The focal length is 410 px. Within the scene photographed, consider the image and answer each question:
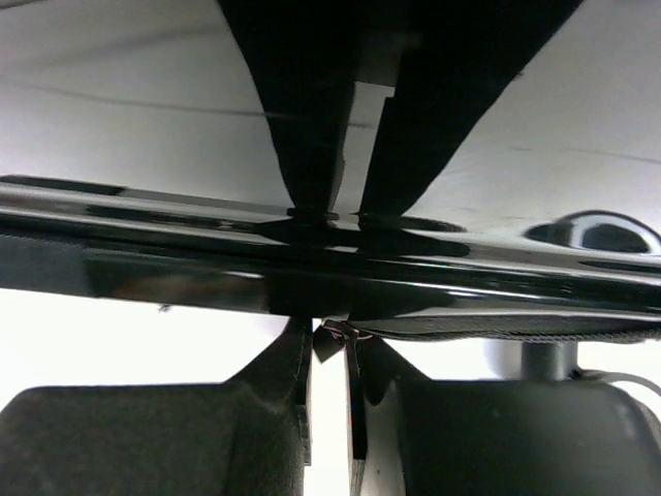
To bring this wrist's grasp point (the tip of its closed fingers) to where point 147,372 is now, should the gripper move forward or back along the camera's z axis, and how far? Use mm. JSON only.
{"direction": "forward", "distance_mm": 81}

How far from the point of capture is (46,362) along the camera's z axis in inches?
8.14

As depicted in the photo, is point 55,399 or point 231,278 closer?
point 55,399

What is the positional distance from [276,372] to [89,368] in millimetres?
191

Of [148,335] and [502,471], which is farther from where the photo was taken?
[148,335]

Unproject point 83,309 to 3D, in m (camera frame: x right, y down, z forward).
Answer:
(-0.143, 0.032, 0.226)

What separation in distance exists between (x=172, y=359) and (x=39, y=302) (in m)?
0.07

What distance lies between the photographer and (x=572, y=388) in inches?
1.34

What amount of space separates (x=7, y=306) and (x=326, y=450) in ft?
0.60

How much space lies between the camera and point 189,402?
33 millimetres

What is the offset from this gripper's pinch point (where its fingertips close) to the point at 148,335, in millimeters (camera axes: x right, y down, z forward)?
(-107, 26, 84)

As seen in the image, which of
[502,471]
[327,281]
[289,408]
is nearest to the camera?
[502,471]

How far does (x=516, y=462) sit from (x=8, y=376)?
25.5 centimetres

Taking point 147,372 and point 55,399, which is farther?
point 147,372

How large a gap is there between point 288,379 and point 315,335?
4.2cm

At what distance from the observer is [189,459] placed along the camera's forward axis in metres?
0.03

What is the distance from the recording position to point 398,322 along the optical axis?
0.12 meters

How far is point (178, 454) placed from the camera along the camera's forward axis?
0.03 meters

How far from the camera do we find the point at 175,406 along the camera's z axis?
3.3 centimetres

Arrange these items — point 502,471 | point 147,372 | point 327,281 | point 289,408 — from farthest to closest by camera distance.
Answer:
point 147,372, point 327,281, point 289,408, point 502,471

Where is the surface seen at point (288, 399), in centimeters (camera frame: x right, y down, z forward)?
(-0.8, 2.4, 6.8)

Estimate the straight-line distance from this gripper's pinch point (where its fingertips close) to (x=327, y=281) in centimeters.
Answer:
3.6

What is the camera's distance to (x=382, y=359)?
9.2 cm

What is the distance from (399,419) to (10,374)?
24.2 centimetres

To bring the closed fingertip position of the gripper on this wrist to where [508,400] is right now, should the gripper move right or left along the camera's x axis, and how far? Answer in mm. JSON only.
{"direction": "right", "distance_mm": 17}

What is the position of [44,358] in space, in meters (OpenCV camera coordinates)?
(-0.151, 0.054, 0.207)

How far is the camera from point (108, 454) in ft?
0.10
